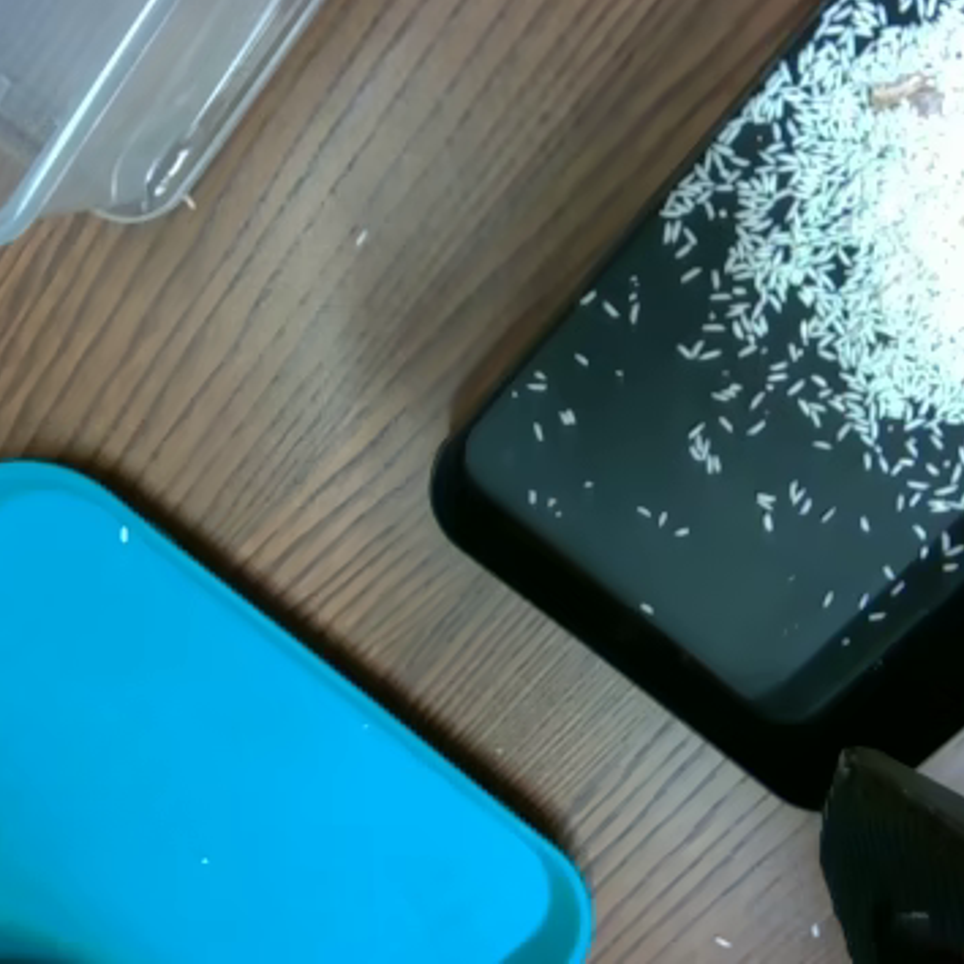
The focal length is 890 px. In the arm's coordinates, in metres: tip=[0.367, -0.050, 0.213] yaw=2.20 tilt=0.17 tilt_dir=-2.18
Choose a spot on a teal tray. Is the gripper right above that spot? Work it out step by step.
Teal tray: at (232, 823)
Going straight down, the gripper lands at: (437, 400)
Gap right in the image ≈ -0.080 m
Gap up in the image ≈ -0.176 m
Image right, in the arm's axes = (cos(yaw), sin(yaw)) = (cos(2.20), sin(2.20)) = (-0.589, 0.808)
Image up, in the arm's axes = (-sin(yaw), cos(yaw)) = (-0.808, -0.589)
Move = gap right × image right + gap up × image up = -0.080 × (-0.589, 0.808) + (-0.176) × (-0.808, -0.589) = (0.189, 0.039) m
Target = tip + move = (0.367, -0.050) + (0.189, 0.039) = (0.556, -0.011) m
Length of the move = √(0.189² + 0.039²) = 0.193 m
Lined up (within 0.02 m)? 0.193 ≥ 0.02, so no
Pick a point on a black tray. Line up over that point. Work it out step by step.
Black tray: at (886, 687)
Going straight down, the gripper lands at: (437, 400)
Gap right in the image ≈ 0.162 m
Gap up in the image ≈ -0.100 m
Image right, in the arm's axes = (cos(yaw), sin(yaw)) = (cos(2.20), sin(2.20)) = (-0.589, 0.808)
Image up, in the arm's axes = (-sin(yaw), cos(yaw)) = (-0.808, -0.589)
Move = gap right × image right + gap up × image up = 0.162 × (-0.589, 0.808) + (-0.100) × (-0.808, -0.589) = (-0.015, 0.190) m
Target = tip + move = (0.367, -0.050) + (-0.015, 0.190) = (0.352, 0.140) m
Length of the move = √((-0.015)² + 0.190²) = 0.191 m
Lined up before the move (within 0.02 m)? 0.191 ≥ 0.02, so no
